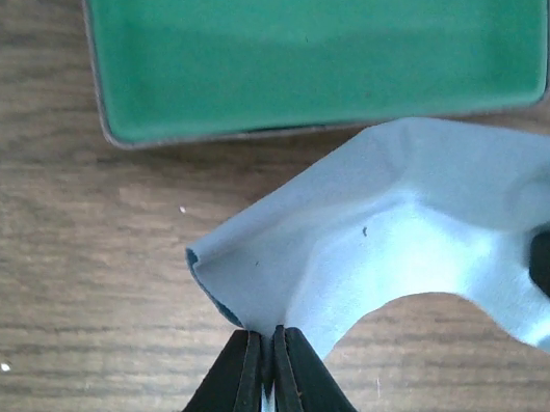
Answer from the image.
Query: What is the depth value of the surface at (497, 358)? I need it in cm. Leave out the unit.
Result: 18.8
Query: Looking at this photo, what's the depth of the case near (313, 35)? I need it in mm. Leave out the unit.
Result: 152
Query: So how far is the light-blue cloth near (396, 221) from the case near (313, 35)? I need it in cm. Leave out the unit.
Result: 7.7
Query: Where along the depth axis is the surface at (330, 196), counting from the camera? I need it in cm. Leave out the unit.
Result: 10.9
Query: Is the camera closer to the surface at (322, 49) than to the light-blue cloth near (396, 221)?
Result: No
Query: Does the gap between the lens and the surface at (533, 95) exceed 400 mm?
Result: No
